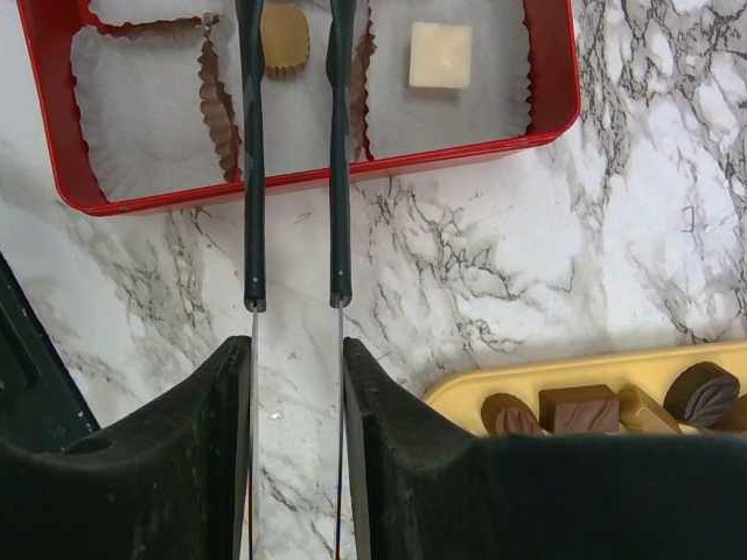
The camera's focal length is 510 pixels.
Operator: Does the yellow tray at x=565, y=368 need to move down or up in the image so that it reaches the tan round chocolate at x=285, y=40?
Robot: Up
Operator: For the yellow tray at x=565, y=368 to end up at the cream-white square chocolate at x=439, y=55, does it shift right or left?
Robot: Left
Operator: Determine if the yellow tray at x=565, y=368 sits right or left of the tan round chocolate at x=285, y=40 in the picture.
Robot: Right
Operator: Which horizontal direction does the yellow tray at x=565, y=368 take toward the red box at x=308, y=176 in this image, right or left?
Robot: Left
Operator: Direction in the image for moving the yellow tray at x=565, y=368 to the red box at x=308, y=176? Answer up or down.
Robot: Up
